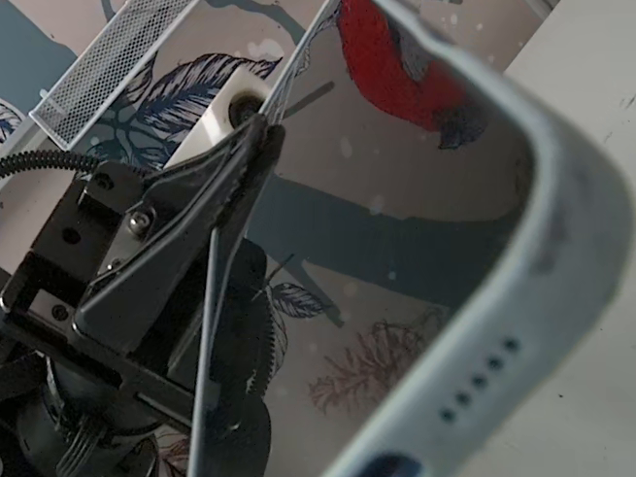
[request] Estimate the real-world distance between the surface at (x=48, y=125) and the surface at (x=87, y=332). [cm]
[reply] around 52.3 centimetres
[request] If I'm looking through this camera, how far away is the surface at (x=48, y=125) in cm?
[reply] around 65.2 centimetres
[request] In terms of distance to the camera, which is greater: the surface at (x=87, y=332) or the surface at (x=274, y=297)?
[reply] the surface at (x=87, y=332)
